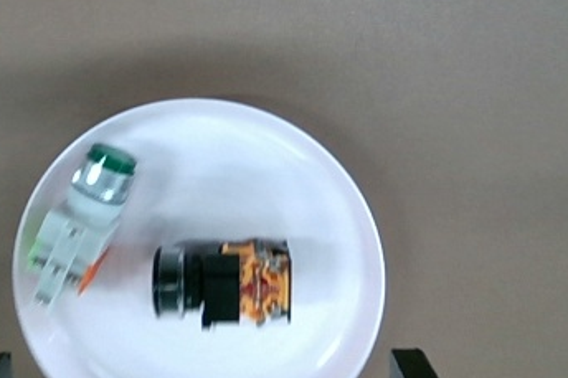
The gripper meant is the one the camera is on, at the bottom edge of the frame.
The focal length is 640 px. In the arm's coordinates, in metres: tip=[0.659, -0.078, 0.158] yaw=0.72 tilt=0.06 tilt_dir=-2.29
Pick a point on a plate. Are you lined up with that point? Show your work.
Plate: pixel (227, 172)
Where the gripper would land: (236, 207)
Gap right in the picture ≈ -0.004 m
Gap up in the picture ≈ 0.018 m
Picture right, in the arm's axes = (cos(yaw), sin(yaw)) = (cos(0.72), sin(0.72)) = (0.752, 0.659)
Picture up, in the arm's axes = (-sin(yaw), cos(yaw)) = (-0.659, 0.752)
Move = gap right × picture right + gap up × picture up = -0.004 × (0.752, 0.659) + 0.018 × (-0.659, 0.752) = (-0.015, 0.011) m
Goal = tip + move = (0.659, -0.078) + (-0.015, 0.011) = (0.644, -0.067) m
Distance to move = √((-0.015)² + 0.011²) = 0.019 m
Lined up (within 0.02 m)? 0.019 < 0.02, so yes
